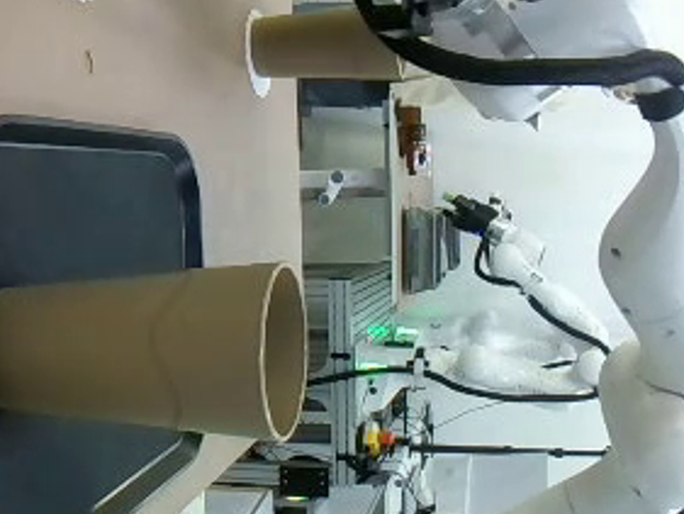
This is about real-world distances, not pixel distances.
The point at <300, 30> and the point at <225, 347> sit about 24.4 inches from each other.
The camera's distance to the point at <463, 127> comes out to 126.0 inches.
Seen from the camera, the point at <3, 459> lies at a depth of 17.7 inches.
